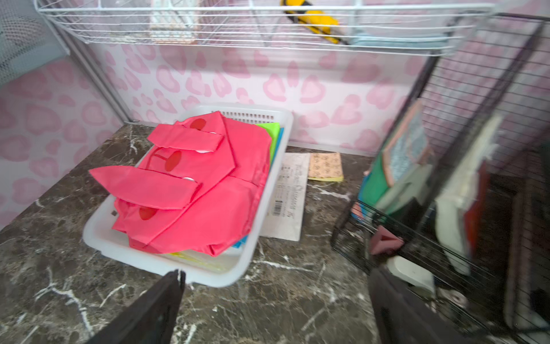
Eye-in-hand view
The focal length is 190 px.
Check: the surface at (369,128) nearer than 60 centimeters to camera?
Yes.
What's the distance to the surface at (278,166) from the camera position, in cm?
Somewhere near 32.9 centimeters.
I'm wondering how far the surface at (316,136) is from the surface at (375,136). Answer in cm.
14.5 centimeters
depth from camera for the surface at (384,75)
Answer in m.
0.384 meters or so.
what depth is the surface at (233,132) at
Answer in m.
Somewhere near 0.378 meters.
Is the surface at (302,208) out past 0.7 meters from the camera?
No.
